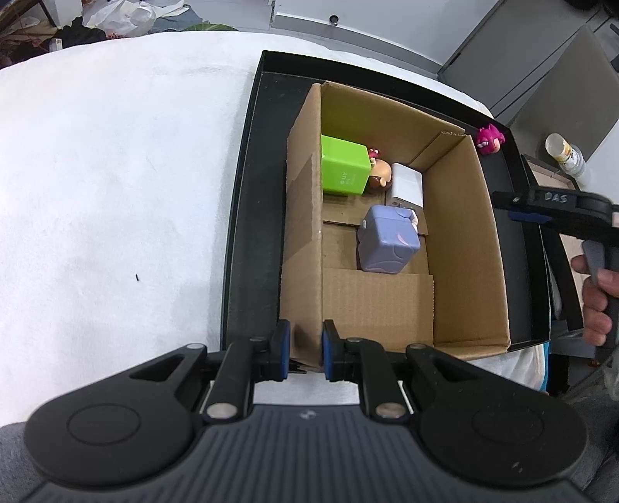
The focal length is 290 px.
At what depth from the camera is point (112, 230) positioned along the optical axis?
20.9cm

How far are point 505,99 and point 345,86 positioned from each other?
1170 millimetres

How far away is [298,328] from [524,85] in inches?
50.21

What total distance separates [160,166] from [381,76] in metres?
0.300

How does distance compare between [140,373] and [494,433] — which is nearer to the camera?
[494,433]

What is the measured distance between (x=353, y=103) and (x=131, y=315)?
24.8cm

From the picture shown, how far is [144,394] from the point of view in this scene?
2.33 inches

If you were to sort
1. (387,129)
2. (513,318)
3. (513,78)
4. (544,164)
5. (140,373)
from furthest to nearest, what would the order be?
(513,78)
(544,164)
(513,318)
(387,129)
(140,373)

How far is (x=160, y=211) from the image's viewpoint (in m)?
0.227

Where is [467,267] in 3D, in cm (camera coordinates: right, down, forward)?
(14.0, 1.0, 22.4)

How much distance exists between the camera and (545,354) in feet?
1.035

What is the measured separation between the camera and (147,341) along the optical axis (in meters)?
0.194

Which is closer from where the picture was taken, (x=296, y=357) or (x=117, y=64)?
(x=296, y=357)

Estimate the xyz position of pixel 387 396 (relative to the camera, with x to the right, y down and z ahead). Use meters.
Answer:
(0.020, 0.035, 0.065)

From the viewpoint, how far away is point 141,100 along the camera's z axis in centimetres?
25.4

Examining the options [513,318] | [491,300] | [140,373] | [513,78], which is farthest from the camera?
[513,78]

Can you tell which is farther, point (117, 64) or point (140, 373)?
point (117, 64)

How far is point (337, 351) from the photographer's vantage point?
101 mm

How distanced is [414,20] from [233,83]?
128.7cm

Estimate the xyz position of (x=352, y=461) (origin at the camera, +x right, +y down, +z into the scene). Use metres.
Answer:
(0.009, 0.039, 0.044)

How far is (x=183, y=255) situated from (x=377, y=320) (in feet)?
0.572

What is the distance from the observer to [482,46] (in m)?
0.904

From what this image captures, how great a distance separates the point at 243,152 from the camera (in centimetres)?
24.8
